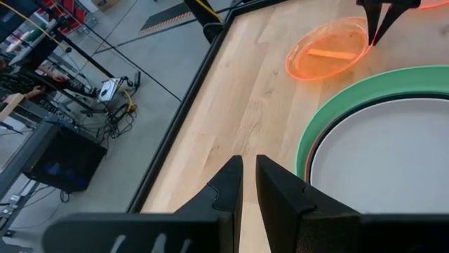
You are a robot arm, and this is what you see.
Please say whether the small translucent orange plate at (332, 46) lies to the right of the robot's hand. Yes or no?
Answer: Yes.
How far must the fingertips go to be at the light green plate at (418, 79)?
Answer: Approx. 29.5 centimeters.
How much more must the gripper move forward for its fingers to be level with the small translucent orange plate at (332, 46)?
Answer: Approx. 37.3 centimeters.
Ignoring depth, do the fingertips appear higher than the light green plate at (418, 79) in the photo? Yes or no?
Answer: No.
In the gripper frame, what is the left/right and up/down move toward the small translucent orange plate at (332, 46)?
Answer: Right: 19.6 centimeters and up: 5.5 centimeters.
